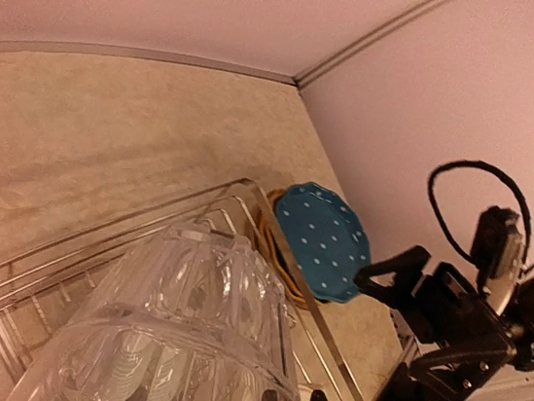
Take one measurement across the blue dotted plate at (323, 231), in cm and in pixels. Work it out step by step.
True span ≈ 19.1 cm
Edge pixels: (301, 185), (353, 296)
Apparent span = sqrt((353 - 301)^2 + (296 - 185)^2) = 123 px
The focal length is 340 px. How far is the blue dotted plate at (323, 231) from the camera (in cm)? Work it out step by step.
Distance = focal length * true span / apparent span = 340 * 19.1 / 123 = 52.8 cm
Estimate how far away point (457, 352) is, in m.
0.225
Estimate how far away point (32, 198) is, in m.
0.284
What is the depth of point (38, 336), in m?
0.251
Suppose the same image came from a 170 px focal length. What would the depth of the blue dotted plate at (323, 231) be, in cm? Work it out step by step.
Distance = focal length * true span / apparent span = 170 * 19.1 / 123 = 26.4 cm
